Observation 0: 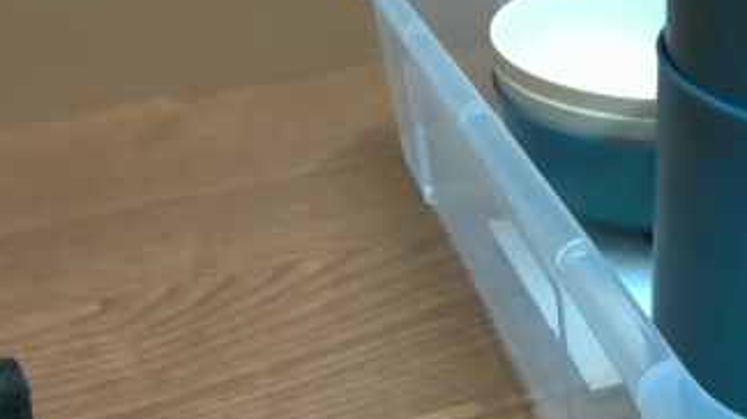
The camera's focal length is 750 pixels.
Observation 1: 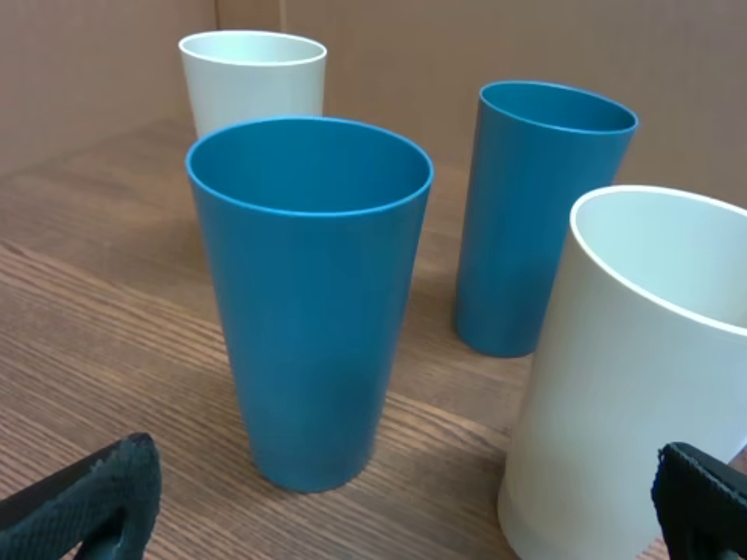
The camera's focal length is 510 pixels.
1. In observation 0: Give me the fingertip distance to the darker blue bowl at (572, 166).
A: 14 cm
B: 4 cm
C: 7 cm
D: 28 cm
D
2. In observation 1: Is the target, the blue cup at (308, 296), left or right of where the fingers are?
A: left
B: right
A
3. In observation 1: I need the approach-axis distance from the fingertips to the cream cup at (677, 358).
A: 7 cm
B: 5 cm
B
